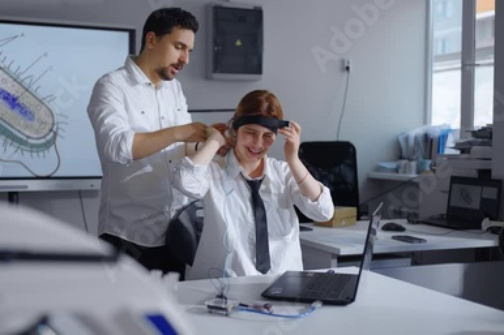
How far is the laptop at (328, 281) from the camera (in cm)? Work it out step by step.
Opposite edges: (261, 294), (383, 205)
Actual size ≈ 41.6 cm
Apparent size = √((383 − 261)² + (294 − 205)²) = 151 px
Focal length ≈ 580 px
Depth = focal length × actual size / apparent size = 580 × 41.6 / 151 = 159.8 cm
